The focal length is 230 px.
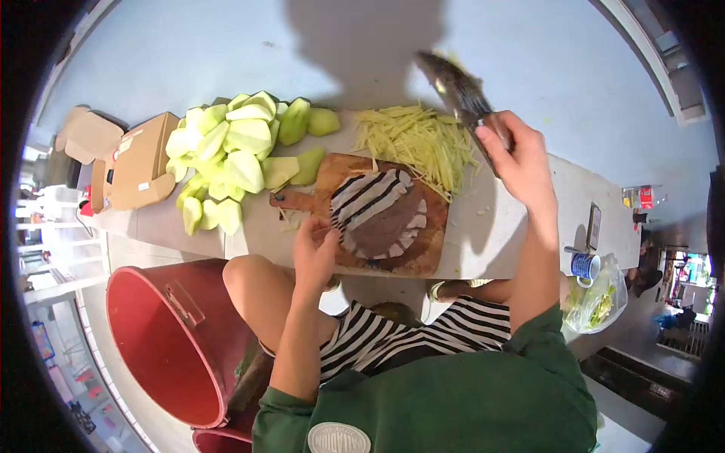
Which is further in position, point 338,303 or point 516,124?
point 338,303

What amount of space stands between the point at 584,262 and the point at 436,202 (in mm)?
578

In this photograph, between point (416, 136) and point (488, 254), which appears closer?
point (416, 136)

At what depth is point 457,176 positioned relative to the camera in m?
0.516

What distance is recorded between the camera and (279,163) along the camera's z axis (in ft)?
1.480

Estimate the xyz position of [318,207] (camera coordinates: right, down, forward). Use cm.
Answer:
(-11.2, -3.5, 47.9)

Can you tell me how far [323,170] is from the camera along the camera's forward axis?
0.476 metres

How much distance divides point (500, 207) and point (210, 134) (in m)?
0.716

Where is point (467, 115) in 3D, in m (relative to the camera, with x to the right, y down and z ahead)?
(0.129, -0.148, 0.269)

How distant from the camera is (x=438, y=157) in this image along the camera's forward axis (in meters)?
0.456

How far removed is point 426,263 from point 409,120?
1.031ft

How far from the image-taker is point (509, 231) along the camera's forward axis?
546 millimetres

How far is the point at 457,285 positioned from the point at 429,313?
187 millimetres

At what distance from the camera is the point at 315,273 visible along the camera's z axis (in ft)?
1.056

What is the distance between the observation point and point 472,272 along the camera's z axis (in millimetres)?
535

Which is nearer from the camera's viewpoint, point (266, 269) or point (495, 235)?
point (266, 269)

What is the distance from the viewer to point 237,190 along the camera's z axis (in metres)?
0.434

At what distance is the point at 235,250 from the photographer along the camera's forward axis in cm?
49.7

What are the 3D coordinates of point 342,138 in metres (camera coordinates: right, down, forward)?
(-0.069, -0.202, 0.511)

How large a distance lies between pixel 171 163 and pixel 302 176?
387mm

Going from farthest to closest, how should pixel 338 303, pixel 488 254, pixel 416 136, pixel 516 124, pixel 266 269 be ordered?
pixel 338 303
pixel 488 254
pixel 416 136
pixel 266 269
pixel 516 124

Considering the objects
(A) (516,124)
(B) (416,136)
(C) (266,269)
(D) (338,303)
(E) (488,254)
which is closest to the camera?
(A) (516,124)

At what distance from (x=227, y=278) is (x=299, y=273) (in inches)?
5.46
